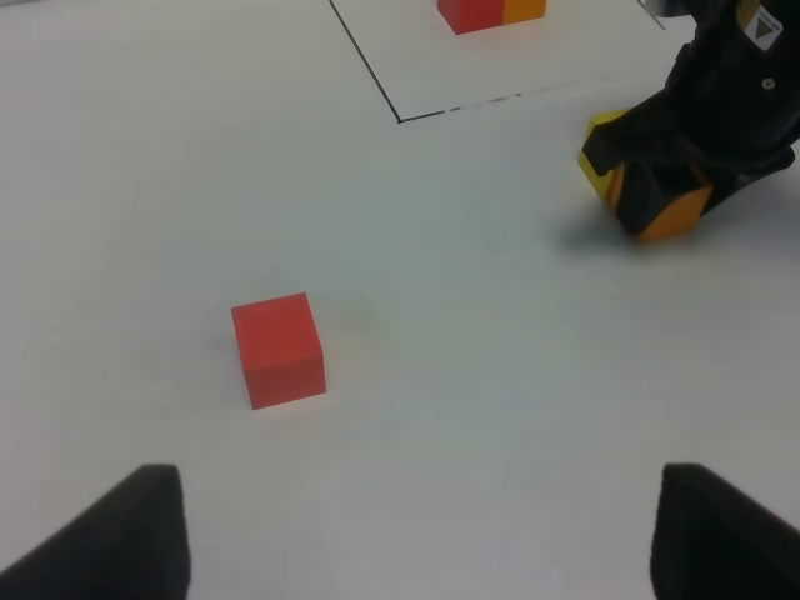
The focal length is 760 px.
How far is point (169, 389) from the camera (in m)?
0.410
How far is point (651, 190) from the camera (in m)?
0.441
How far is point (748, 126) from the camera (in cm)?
37.9
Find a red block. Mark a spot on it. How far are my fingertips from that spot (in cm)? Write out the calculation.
Where the fingertips would meet: pixel (427, 489), depth ~ 12.4 cm
Red block: pixel (276, 330), depth ~ 38.6 cm
Ahead = object depth - fingertip depth = 38.6 - 12.4 = 26.2 cm
Right of the fingertips ~ -7.0 cm
Down from the fingertips ~ -1.7 cm
Straight-line distance = sqrt(ahead**2 + right**2 + down**2) = sqrt(26.2**2 + (-7.0)**2 + (-1.7)**2) = 27.2 cm
